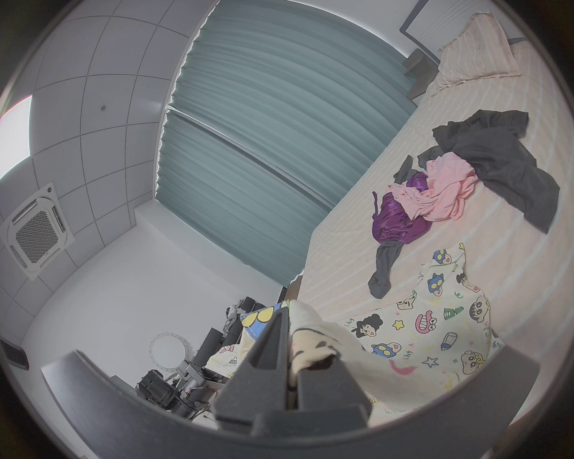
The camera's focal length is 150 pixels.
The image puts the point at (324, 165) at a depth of 1.5 m.
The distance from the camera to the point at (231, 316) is 1.9 m.
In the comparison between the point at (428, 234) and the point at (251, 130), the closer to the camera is the point at (428, 234).
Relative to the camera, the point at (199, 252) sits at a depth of 2.2 m.
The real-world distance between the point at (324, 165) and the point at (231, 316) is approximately 2.2 m.
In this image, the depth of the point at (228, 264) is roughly 2.3 m.
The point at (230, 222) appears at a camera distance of 2.1 m.
